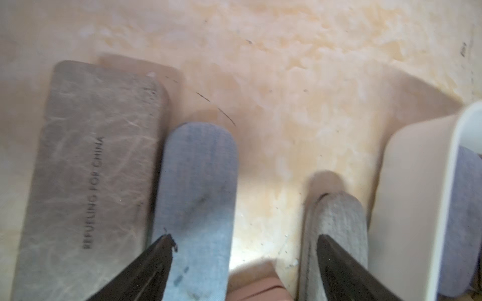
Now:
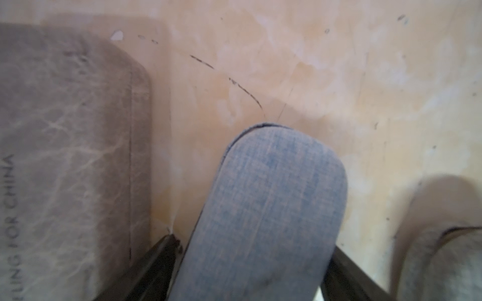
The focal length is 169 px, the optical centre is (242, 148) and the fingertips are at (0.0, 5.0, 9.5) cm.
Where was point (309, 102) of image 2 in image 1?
[261, 127]
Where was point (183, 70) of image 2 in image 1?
[191, 100]
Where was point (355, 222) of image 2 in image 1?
[283, 195]
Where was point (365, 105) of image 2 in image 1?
[288, 131]
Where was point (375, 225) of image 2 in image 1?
[294, 197]
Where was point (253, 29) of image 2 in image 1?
[233, 84]
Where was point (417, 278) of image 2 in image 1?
[310, 220]
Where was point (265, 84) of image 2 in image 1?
[238, 114]
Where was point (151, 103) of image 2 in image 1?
[170, 116]
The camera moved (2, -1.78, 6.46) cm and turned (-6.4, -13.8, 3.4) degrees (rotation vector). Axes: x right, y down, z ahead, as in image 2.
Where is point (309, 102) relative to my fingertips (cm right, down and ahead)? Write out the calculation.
Match in image 1: (261, 127)
Lens distortion: small
With the camera's turn undone = (261, 127) rotated by (6.4, 13.8, -3.4) degrees = (303, 103)
Parallax in x = 303 - 309 = -6 px, too small to triangulate
Depth: about 9.2 cm
Right of the camera = (x - centre x) * depth / focal length = (309 - 242) * 9.2 / 169 = 3.6 cm
Down from the camera = (y - centre y) * depth / focal length = (102 - 148) * 9.2 / 169 = -2.5 cm
Offset = (right, down, depth) - fingertips = (3.6, -2.5, 9.2) - (0.0, 5.0, 9.5) = (3.6, -7.5, -0.3) cm
Would closing now pinch that exact spot? no
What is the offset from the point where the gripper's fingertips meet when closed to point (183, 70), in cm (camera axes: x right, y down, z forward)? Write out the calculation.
Match in image 1: (191, 100)
Lens distortion: small
With the camera's turn undone = (191, 100) rotated by (6.4, 13.8, -3.4) degrees = (229, 83)
Parallax in x = 229 - 183 = 46 px
Pixels from centre = 229 - 242 = -13 px
Depth = (focal length * move right - pixels from centre * move ahead) / parallax = (169 * 2 - (-13) * 6.46) / 46 = (338 - (-83.98)) / 46 = 421.98 / 46 = 9.2 cm
Right of the camera: about -3.2 cm
Down from the camera: about -4.0 cm
Offset = (right, down, depth) - fingertips = (-3.2, -4.0, 9.2) - (0.0, 5.0, 9.5) = (-3.2, -9.0, -0.3) cm
Would closing now pinch that exact spot? no
